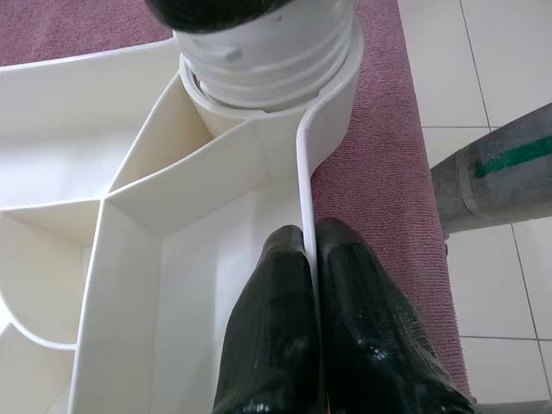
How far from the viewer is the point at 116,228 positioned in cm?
12.8

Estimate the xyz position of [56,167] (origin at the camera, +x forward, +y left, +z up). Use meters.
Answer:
(0.191, 0.120, 0.022)

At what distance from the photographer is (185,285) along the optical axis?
0.472 ft

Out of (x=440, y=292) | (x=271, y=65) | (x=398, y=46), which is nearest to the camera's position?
(x=271, y=65)

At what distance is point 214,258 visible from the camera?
0.475 feet

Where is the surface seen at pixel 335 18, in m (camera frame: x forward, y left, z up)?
(0.091, -0.015, 0.049)

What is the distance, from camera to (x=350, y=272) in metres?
0.07

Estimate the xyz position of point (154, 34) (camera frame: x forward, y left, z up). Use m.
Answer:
(0.186, 0.065, 0.092)

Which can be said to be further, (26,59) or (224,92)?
(26,59)

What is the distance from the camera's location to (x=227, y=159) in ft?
0.41

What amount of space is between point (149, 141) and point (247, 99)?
51mm

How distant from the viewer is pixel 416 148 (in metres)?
0.15

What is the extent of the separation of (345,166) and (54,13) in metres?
0.20

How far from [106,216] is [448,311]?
12.5 cm

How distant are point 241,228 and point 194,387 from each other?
0.06m

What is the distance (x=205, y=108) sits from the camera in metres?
0.12

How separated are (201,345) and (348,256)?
88 millimetres

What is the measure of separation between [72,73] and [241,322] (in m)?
0.17

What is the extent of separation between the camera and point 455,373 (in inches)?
4.58

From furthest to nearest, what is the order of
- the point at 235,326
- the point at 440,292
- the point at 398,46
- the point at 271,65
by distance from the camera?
the point at 398,46
the point at 440,292
the point at 271,65
the point at 235,326

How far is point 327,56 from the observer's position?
9.8cm

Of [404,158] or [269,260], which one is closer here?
[269,260]

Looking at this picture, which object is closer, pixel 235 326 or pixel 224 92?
pixel 235 326
